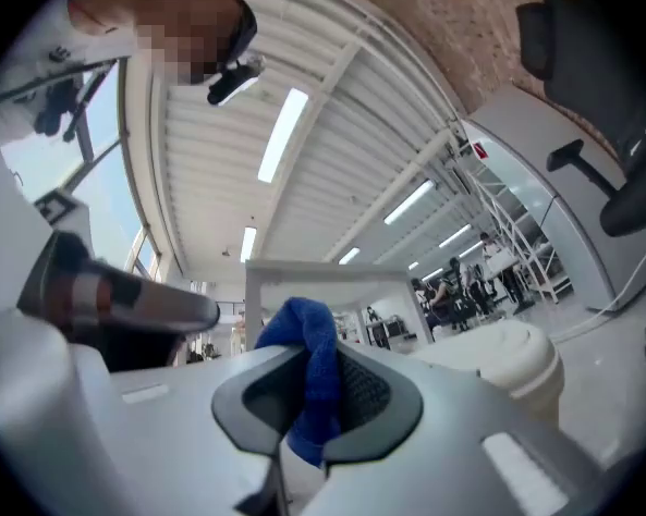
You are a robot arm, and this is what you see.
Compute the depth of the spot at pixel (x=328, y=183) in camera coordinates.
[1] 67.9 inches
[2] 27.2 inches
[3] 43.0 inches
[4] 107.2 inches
4
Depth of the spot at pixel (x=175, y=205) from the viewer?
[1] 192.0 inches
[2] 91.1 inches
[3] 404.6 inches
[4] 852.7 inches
2
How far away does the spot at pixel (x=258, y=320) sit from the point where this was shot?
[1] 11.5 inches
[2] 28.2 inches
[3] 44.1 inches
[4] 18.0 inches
4
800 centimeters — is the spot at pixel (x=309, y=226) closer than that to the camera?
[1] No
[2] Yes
2
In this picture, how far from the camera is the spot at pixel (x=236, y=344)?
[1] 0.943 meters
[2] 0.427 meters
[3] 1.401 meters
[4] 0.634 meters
3
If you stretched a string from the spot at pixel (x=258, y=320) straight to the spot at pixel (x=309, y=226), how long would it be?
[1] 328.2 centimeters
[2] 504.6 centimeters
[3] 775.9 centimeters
1
